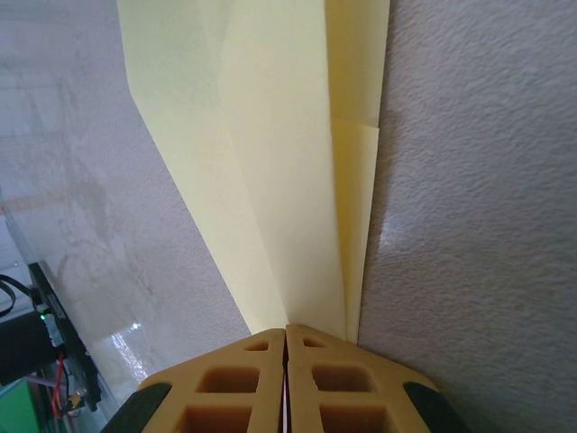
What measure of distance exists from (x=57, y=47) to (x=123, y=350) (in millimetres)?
185

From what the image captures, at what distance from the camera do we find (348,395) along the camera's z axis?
0.061m

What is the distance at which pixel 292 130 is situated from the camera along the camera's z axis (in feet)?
0.243

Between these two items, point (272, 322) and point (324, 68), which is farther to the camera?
point (272, 322)

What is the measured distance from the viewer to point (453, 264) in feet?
0.188

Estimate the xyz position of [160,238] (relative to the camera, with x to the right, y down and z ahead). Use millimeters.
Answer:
(-50, 10, 141)

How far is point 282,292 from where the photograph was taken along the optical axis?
91 mm

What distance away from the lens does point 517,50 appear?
44 mm

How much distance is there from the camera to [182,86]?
101 millimetres

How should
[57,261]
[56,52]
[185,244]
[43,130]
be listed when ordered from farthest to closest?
[57,261] → [43,130] → [56,52] → [185,244]

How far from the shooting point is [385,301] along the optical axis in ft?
0.227

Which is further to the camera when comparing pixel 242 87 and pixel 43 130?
pixel 43 130

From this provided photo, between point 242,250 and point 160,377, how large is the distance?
0.041 metres

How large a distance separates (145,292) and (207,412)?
4.91 inches

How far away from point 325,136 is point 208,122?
1.63 inches

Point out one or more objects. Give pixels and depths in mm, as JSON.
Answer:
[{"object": "paper plane", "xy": [279, 162], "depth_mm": 79}]

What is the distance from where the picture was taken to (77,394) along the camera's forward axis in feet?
1.214

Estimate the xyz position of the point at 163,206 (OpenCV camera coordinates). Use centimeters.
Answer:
(-4.5, -0.3, 13.1)
